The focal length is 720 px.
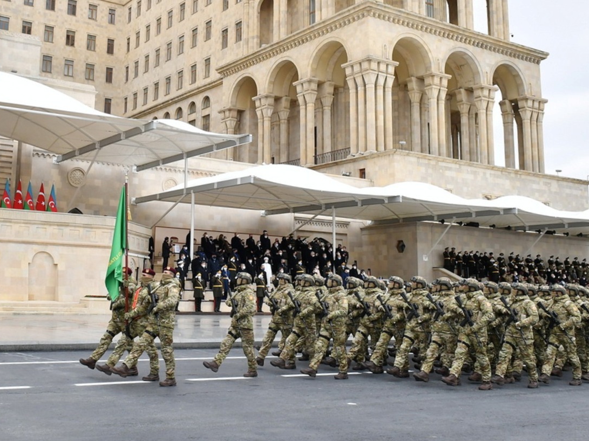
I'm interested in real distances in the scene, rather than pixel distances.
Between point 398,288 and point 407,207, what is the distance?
17.8 meters

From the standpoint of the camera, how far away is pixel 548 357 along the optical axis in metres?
12.8

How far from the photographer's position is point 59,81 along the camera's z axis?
1264 inches

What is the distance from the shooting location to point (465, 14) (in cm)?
4498

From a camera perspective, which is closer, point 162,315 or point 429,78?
point 162,315

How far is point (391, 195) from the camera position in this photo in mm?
27264

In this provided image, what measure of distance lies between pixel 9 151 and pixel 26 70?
7454 mm

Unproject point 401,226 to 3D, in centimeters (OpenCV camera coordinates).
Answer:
(513, 30, 3438)

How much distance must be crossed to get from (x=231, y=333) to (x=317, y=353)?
59.3 inches

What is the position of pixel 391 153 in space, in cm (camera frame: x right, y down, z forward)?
(485, -335, 3612)

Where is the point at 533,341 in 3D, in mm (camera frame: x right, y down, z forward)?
(4243, 2152, 12812)

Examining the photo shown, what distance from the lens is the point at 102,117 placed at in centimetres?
2246

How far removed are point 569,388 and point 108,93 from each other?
186 ft

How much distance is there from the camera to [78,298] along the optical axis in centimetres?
2334

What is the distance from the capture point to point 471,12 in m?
45.2

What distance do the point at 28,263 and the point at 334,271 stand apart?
455 inches

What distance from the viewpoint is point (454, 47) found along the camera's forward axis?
42.4 metres

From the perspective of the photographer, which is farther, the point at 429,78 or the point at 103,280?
the point at 429,78

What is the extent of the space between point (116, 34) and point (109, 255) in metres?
45.1

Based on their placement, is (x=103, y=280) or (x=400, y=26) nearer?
(x=103, y=280)

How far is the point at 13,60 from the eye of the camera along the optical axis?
3410cm

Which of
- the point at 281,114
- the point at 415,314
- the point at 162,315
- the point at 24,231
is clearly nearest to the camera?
the point at 162,315

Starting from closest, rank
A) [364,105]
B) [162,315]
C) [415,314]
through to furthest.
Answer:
[162,315], [415,314], [364,105]
